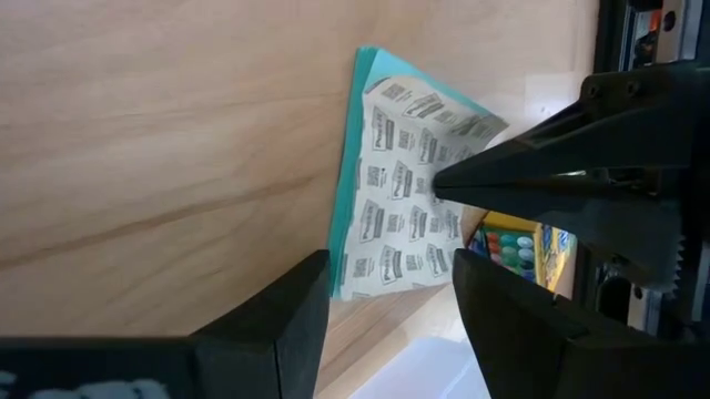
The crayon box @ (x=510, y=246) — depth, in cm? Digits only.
19
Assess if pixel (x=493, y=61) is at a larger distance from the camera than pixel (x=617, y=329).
yes
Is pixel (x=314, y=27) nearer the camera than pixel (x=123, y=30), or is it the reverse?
pixel (x=123, y=30)
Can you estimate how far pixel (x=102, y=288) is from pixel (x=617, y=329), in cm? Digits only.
9
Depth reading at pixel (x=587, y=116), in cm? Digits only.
14
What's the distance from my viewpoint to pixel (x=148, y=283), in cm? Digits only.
7
